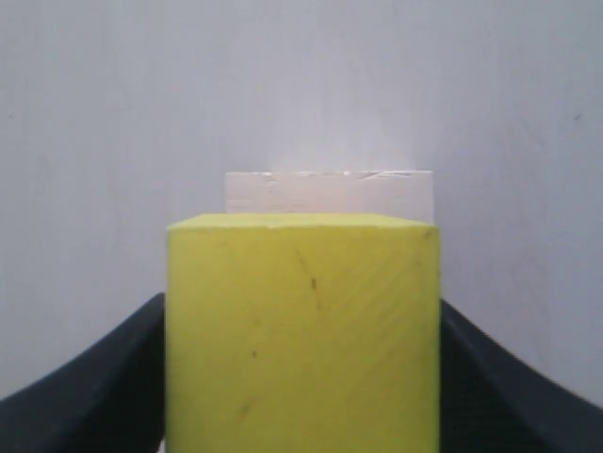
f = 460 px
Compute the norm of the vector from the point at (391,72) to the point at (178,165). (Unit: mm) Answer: 130 mm
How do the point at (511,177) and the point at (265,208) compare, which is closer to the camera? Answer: the point at (265,208)
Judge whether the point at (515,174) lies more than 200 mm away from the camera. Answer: yes
